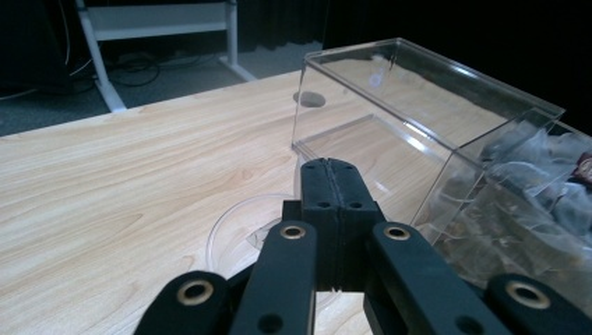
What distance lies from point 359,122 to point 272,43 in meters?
2.192

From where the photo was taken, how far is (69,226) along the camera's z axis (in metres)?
0.243

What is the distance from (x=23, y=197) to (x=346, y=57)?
1.080 ft

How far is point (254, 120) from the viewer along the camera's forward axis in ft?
1.292

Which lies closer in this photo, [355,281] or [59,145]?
[355,281]

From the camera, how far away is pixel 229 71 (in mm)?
1874

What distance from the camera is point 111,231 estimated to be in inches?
9.68

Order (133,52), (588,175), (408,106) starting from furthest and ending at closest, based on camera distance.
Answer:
(133,52), (408,106), (588,175)

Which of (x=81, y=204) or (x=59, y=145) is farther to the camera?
(x=59, y=145)

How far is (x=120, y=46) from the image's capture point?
1761mm

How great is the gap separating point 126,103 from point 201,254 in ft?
4.892

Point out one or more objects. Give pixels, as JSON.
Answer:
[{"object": "clear plastic box", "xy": [425, 98]}, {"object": "clear round cup", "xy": [238, 233]}]

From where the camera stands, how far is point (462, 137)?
1.130ft

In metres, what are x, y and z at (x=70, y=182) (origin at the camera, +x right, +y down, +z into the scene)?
(-0.209, 0.013, 0.278)

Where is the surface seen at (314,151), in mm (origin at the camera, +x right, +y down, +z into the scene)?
(20, -18, 326)

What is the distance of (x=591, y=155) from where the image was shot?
230 mm

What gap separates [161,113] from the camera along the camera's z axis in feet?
1.240

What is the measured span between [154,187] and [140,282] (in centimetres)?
9.7
